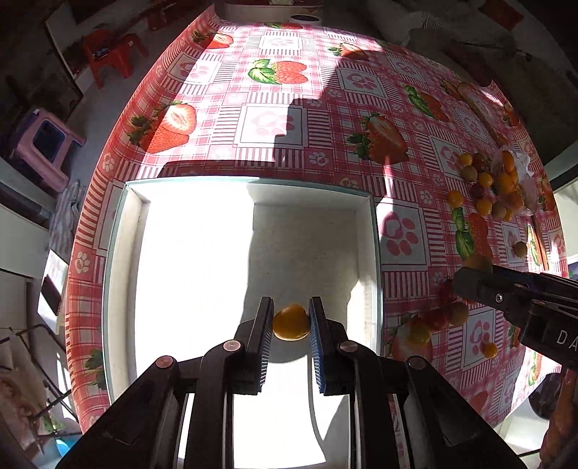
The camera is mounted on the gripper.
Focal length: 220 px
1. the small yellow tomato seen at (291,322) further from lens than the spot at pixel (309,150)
No.
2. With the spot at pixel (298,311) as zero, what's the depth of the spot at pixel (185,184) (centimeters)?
About 3.9 centimeters.
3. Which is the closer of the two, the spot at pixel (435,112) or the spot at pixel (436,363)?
The spot at pixel (436,363).
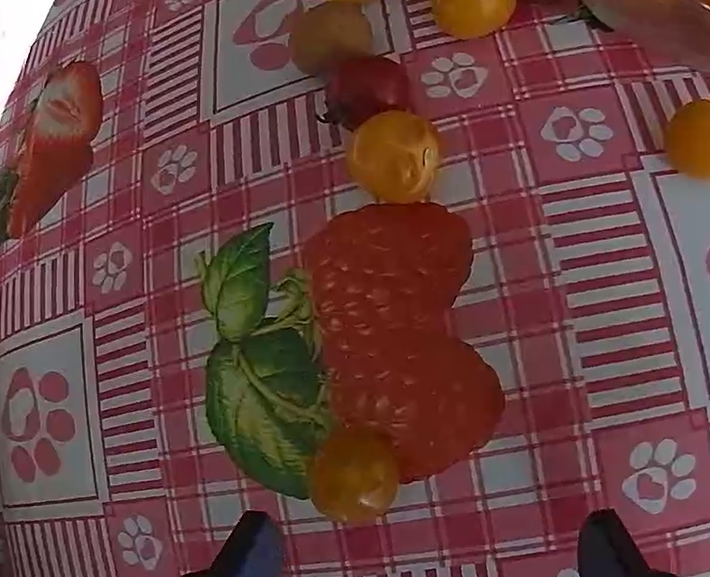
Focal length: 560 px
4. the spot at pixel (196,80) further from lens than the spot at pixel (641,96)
Yes.
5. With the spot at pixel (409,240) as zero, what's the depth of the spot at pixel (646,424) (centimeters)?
About -3.2 centimeters.
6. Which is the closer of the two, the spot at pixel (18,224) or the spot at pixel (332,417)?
The spot at pixel (332,417).
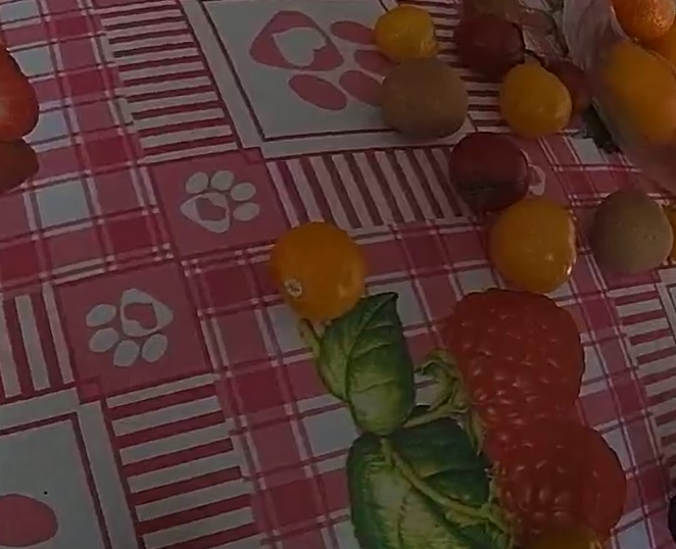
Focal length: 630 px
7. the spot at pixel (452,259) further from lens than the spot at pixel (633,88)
No.
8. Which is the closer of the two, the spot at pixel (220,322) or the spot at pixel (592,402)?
The spot at pixel (220,322).
